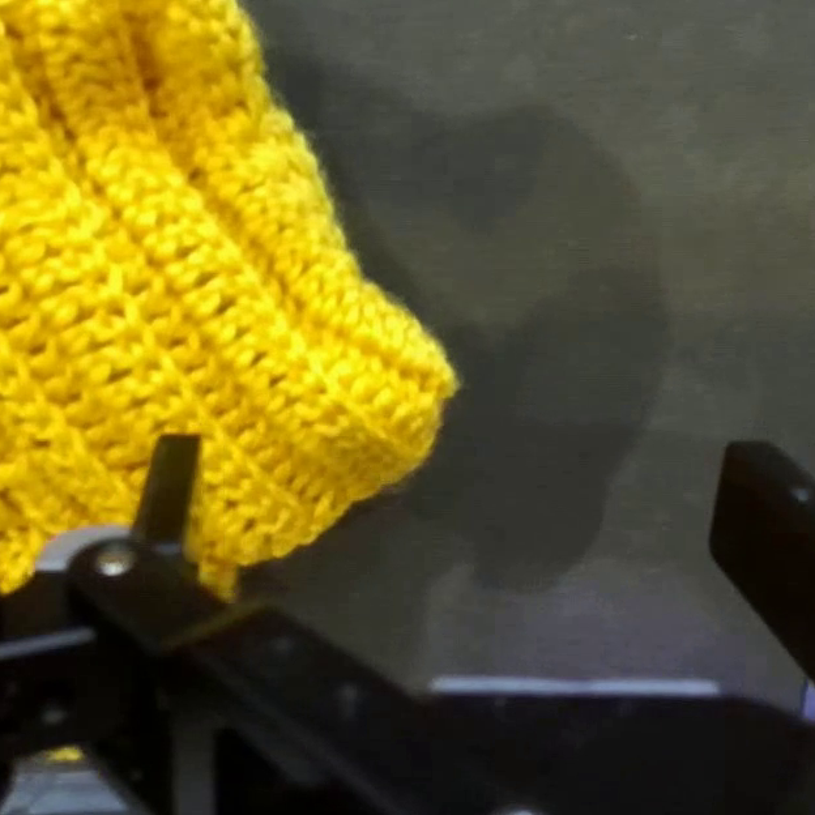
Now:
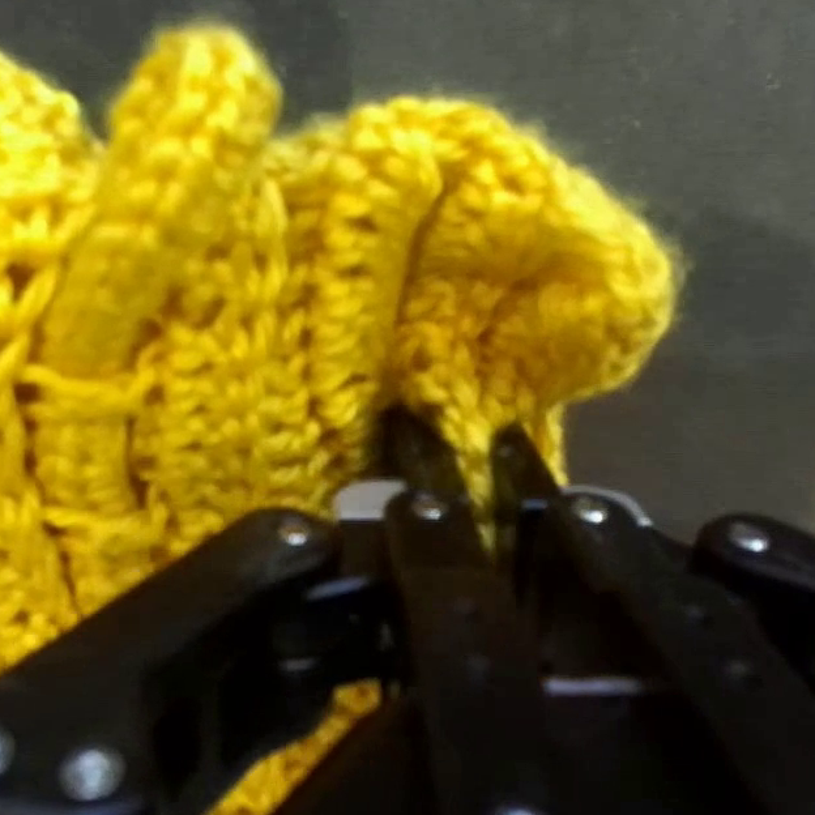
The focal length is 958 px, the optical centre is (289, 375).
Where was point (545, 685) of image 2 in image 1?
on the gripper
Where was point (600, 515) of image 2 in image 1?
on the gripper
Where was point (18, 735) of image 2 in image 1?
on the gripper
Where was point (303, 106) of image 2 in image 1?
out of view
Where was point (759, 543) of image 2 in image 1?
on the gripper
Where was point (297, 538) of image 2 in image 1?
on the gripper
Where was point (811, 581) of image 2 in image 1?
on the gripper
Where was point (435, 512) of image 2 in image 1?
on the gripper
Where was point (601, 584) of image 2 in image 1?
on the gripper
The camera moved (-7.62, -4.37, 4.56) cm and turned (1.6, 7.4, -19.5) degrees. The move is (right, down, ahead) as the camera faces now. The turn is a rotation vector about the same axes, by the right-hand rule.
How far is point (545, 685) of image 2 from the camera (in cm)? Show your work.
Same point in image 1: it moves with the camera, so can't triangulate
Estimated depth ~ 9.0 cm
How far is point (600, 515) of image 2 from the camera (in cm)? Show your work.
Same point in image 1: it moves with the camera, so can't triangulate
Estimated depth ~ 12.7 cm
